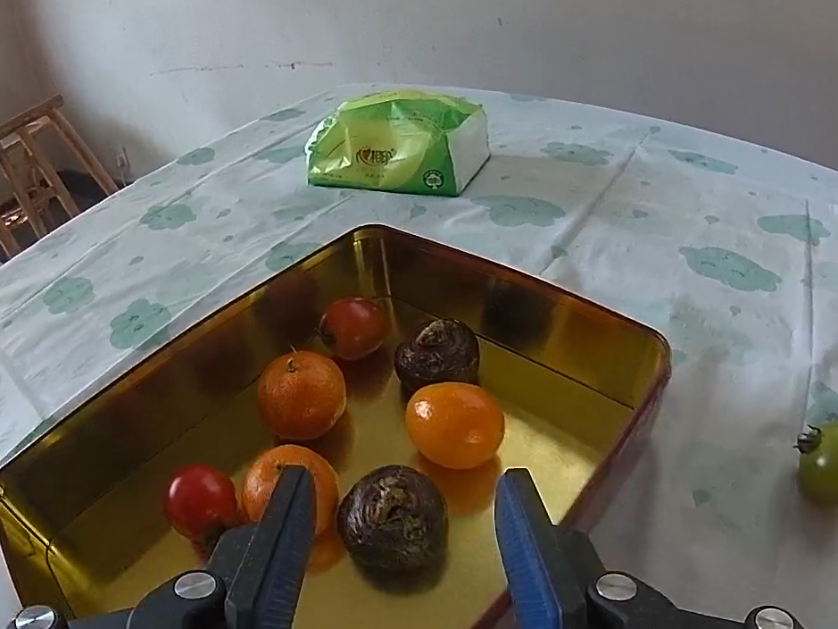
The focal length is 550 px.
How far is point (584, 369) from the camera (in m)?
0.24
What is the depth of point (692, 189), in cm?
39.6
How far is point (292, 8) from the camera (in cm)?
101.4
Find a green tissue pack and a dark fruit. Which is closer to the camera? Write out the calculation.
Green tissue pack: at (402, 138), depth: about 40.3 cm
Dark fruit: at (442, 352), depth: about 24.7 cm
Comparison: 24.7 < 40.3
Answer: dark fruit
